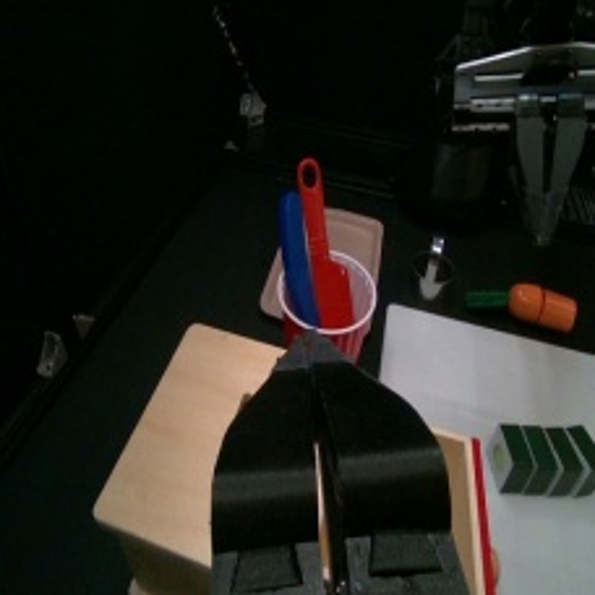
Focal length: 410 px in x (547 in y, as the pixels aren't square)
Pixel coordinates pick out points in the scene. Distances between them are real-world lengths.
how far between the spot at (100, 434) and the spot at (491, 267) About 53.2cm, straight-line.
how far between the spot at (452, 244) and the spot at (504, 361) About 17.6cm, straight-line.
how far between the spot at (116, 183) and the spot at (118, 160) About 2.1cm, straight-line.
